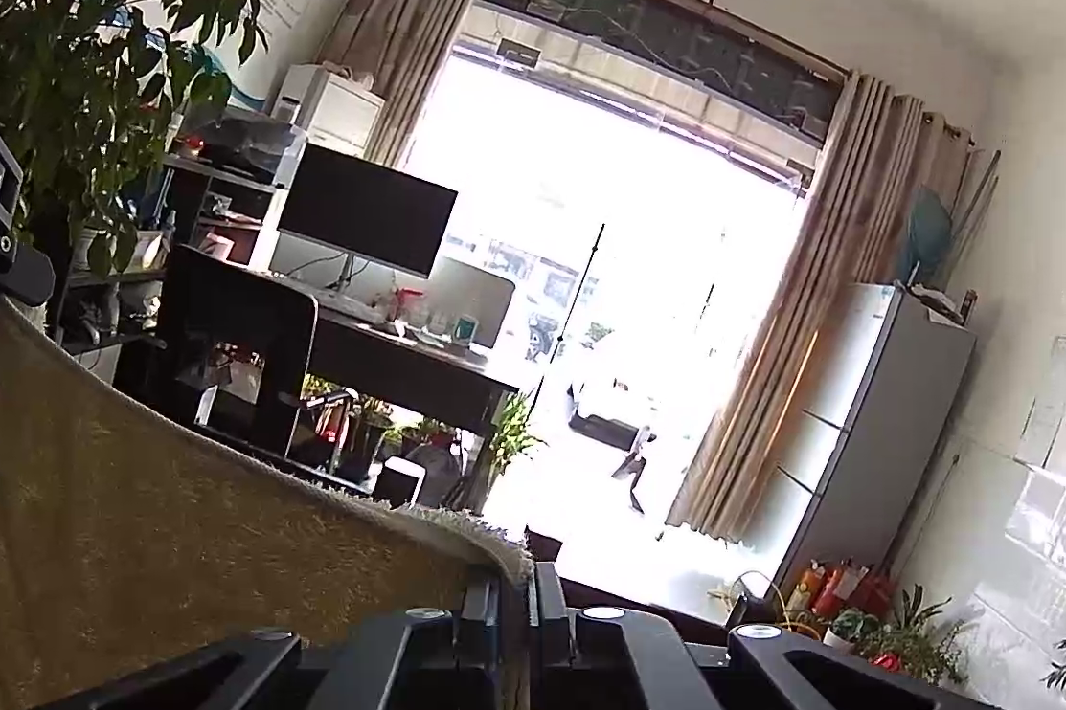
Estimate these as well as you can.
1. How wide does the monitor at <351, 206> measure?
That'd be about 13.4 in.
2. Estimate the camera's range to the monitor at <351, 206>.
Roughly 97.4 in.
